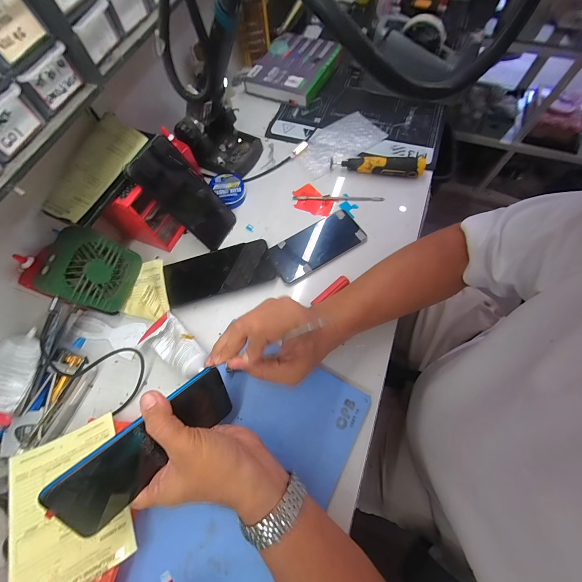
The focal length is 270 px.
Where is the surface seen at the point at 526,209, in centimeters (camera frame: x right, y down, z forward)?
(26.7, -9.3, 30.0)

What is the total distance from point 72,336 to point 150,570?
12.44 inches

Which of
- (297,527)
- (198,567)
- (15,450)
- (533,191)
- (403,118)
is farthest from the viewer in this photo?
(533,191)

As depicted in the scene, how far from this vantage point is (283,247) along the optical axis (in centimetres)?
43.7

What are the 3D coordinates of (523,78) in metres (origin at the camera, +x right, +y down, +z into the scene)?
(0.967, -0.883, 1.102)

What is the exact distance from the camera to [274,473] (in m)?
0.26

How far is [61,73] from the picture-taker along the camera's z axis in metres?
0.23

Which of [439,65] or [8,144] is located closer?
[8,144]

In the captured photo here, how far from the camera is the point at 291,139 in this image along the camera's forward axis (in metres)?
0.55

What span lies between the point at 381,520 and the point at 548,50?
5.614 feet

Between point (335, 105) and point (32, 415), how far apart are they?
0.72 meters

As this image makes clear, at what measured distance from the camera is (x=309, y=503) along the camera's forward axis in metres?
0.27

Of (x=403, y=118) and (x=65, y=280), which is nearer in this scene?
(x=65, y=280)

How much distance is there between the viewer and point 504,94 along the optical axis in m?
1.13

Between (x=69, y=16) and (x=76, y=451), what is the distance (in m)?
0.44

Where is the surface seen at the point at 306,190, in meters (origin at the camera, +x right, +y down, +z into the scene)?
(0.028, -0.185, 0.486)

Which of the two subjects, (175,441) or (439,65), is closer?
(175,441)

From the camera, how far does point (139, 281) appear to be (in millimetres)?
414

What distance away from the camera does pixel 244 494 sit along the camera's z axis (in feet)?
0.78

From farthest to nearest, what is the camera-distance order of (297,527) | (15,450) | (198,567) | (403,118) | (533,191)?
(533,191), (403,118), (15,450), (198,567), (297,527)

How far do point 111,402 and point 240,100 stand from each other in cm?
65.2

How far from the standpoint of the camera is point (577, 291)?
240mm

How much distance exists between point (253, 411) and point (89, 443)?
7.77 inches
